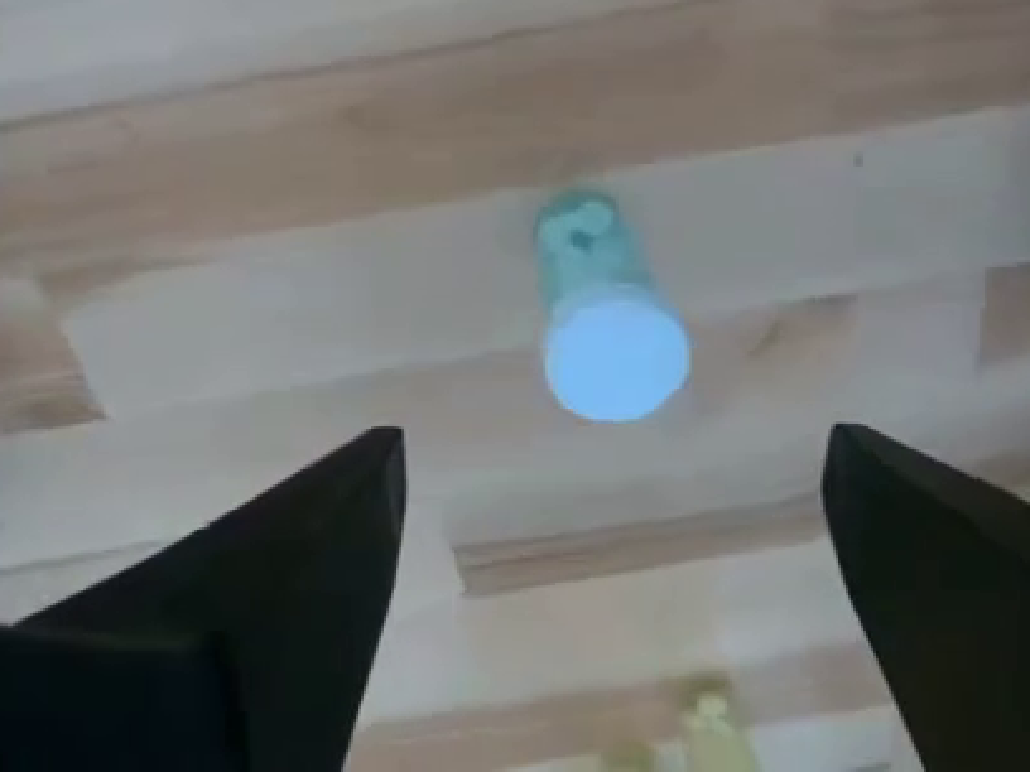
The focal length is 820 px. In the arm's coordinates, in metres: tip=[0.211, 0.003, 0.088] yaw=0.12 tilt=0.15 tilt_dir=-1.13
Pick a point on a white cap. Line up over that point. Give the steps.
White cap: pixel (614, 339)
Going straight down, the gripper lands at: (593, 303)
Offset right in the picture ≈ 0.004 m
Offset up in the picture ≈ -0.007 m
Picture right, in the arm's axes = (cos(yaw), sin(yaw)) = (cos(0.12), sin(0.12)) = (0.993, 0.120)
Picture up, in the arm's axes = (-sin(yaw), cos(yaw)) = (-0.120, 0.993)
Move = offset right × picture right + offset up × picture up = 0.004 × (0.993, 0.120) + (-0.007) × (-0.120, 0.993) = (0.005, -0.006) m
Target = tip + move = (0.211, 0.003) + (0.005, -0.006) = (0.216, -0.003) m
Distance to move = √(0.005² + (-0.006)²) = 0.008 m
Lined up to begin with (within 0.02 m)? 0.008 < 0.02, so yes
